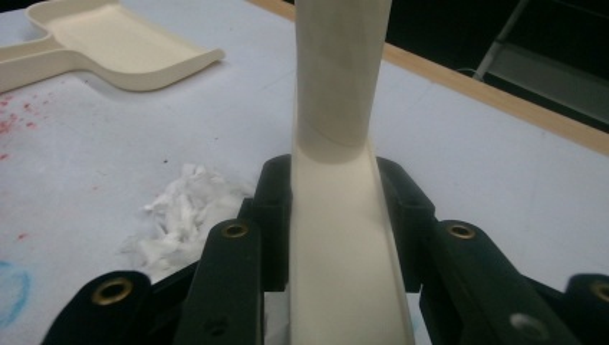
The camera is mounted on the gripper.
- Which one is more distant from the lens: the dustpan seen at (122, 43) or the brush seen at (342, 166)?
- Probably the dustpan.
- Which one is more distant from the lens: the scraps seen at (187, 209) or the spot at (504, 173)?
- Probably the spot at (504, 173).
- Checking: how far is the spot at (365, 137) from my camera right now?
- 10.2 cm, roughly.
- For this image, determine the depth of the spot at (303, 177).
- Close to 9.6 cm.
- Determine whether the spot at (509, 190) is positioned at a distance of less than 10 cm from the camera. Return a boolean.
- False
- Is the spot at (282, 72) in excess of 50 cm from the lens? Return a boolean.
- False
